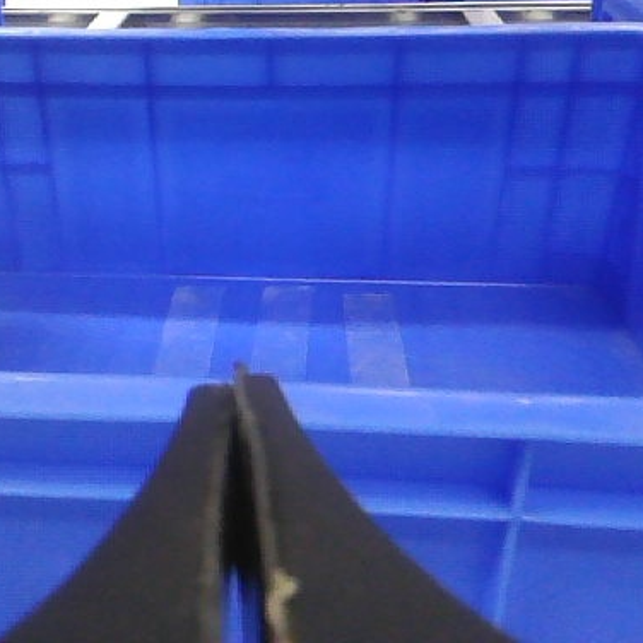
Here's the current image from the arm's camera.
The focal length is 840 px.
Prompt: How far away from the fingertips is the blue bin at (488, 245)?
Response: 42.1 cm

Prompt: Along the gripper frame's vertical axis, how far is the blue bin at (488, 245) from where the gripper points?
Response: down: 12.5 cm

